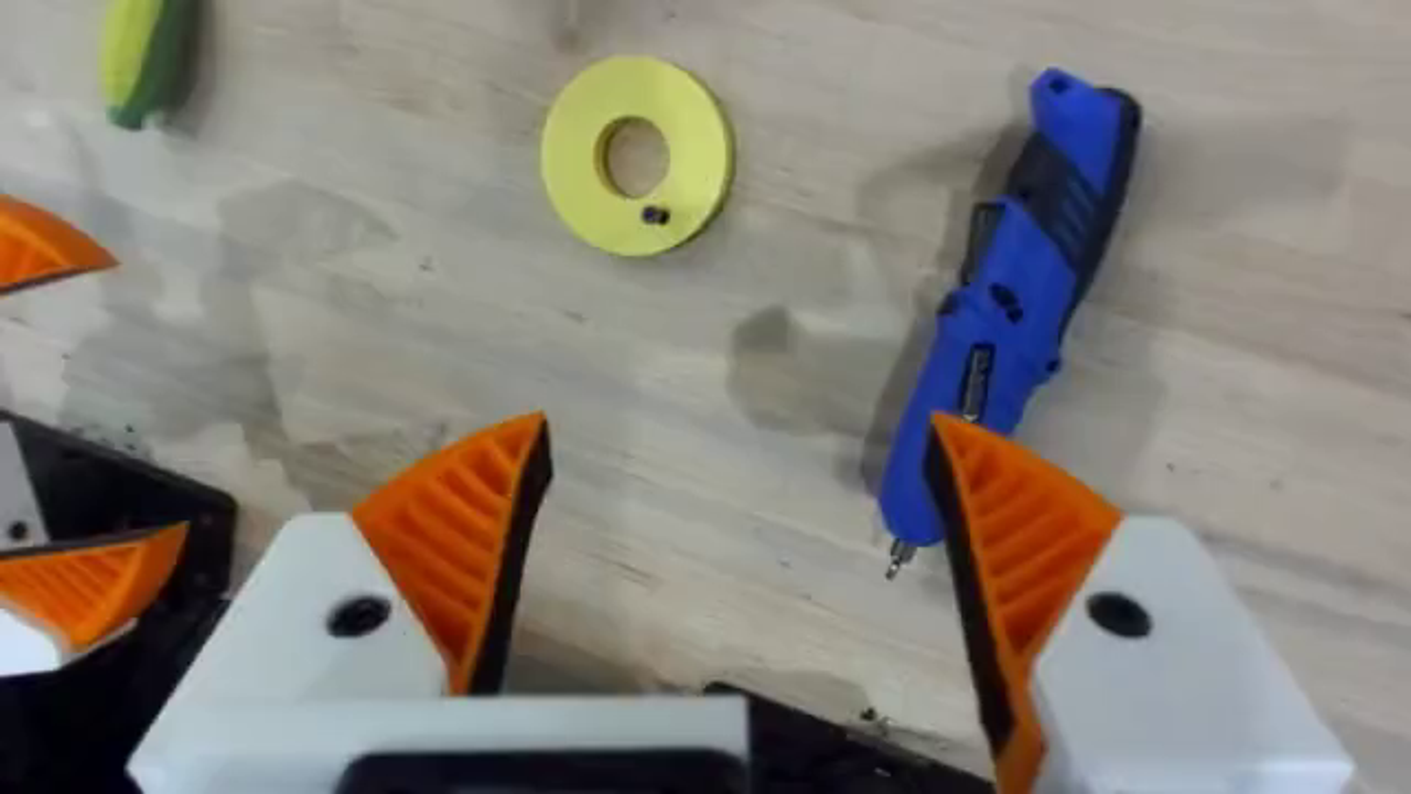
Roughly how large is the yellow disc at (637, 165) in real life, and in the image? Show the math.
True size ≈ 8.6 cm
Edge pixels: (637, 58), (637, 254)
Size in the image = 254 − 58 = 196 px
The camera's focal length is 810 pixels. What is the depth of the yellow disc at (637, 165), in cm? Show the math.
Distance = focal length × true size ÷ size in the image = 810 × 8.6 ÷ 196 = 35.5 cm
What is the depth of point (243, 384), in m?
0.459
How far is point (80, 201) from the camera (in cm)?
45.2
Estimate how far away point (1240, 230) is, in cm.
33.6
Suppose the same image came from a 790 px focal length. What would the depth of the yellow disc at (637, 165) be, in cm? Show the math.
Distance = focal length × true size ÷ size in the image = 790 × 8.6 ÷ 196 = 34.7 cm
